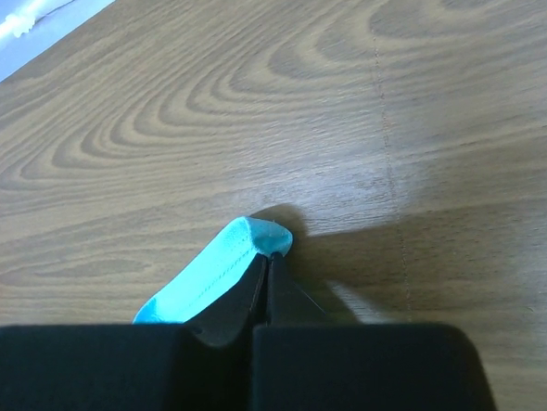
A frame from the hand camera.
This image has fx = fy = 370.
Prompt: How much depth separates the spot at pixel (436, 94) from the spot at pixel (222, 165) in cm? A rough figure will do.
Response: 5 cm farther.

Prompt: Given the spot at pixel (239, 51) and the spot at pixel (505, 407), return the one farther from the camera.
Response: Farther: the spot at pixel (239, 51)

Prompt: What's the distance between the spot at pixel (239, 51) and the spot at pixel (505, 407) in cm? A rough figure will do.
Response: Somewhere around 17 cm.

Prompt: Please tell me the depth of the spot at pixel (172, 121) as seen from the camera. Answer in cm. A rough figure will do.
Response: Close to 18 cm.

Prompt: I'd like the distance from the camera to the spot at pixel (270, 45). Answer in cm. A rough figure will do.
Response: Somewhere near 14 cm.

Prompt: Compute the norm of the vector from the spot at pixel (436, 94) to the spot at pixel (172, 121). Answer in cm. A rough figure will do.
Response: Straight line: 12 cm.

